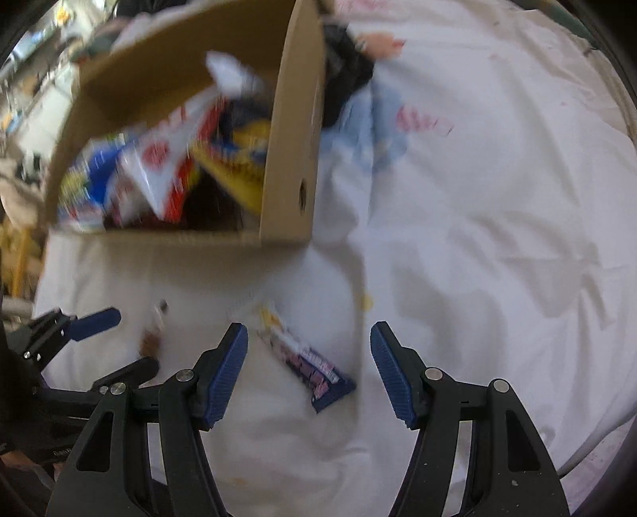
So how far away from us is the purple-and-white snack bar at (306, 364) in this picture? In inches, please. I'd estimate 5.2 in.
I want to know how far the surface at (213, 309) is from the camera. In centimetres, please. 17.6 cm or so.
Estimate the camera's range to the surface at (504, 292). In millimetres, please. I'd estimate 125 mm.
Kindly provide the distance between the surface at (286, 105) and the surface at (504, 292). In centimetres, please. Somewhere around 17.2 cm.
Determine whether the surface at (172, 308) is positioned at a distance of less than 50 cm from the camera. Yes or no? yes
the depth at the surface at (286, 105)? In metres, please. 0.095 m.
